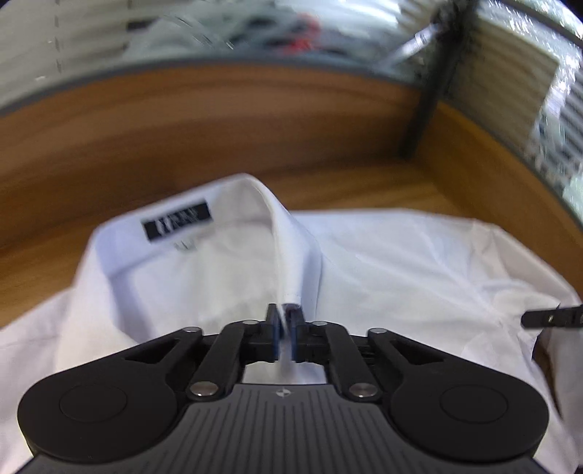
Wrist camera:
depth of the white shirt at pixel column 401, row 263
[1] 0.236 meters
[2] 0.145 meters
1
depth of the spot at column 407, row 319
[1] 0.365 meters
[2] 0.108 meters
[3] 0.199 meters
3
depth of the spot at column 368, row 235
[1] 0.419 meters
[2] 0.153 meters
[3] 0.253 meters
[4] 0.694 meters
3
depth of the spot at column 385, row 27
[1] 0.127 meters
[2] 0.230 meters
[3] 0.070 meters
2
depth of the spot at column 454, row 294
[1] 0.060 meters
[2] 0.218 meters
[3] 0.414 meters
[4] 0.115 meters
2
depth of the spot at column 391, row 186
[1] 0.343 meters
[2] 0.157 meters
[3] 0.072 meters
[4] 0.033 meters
1
